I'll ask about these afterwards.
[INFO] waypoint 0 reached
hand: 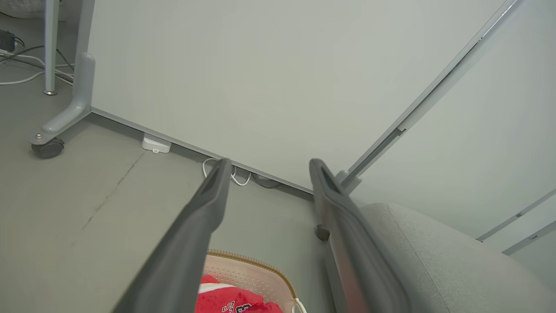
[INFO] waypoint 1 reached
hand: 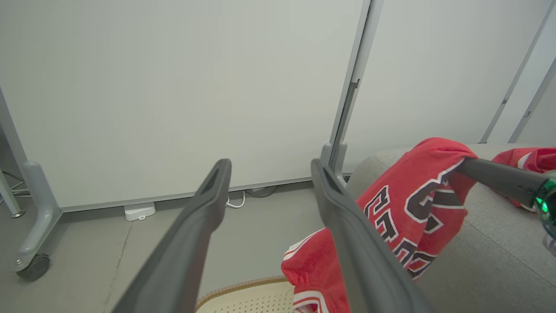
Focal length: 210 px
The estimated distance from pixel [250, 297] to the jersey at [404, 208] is 0.39 meters.
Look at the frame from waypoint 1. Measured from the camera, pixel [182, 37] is 0.54 meters away.
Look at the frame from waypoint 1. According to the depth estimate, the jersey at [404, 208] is 0.18 meters from the camera.
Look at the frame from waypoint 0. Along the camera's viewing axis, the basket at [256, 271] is 0.46 meters out.
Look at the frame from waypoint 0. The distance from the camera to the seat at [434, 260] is 0.47 meters.
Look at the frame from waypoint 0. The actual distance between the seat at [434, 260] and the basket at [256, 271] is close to 0.40 meters.
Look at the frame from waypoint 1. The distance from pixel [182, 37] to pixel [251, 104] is 0.26 meters.
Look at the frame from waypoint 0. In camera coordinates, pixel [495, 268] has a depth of 0.57 meters.
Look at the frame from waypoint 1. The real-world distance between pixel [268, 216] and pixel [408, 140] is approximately 0.79 meters.
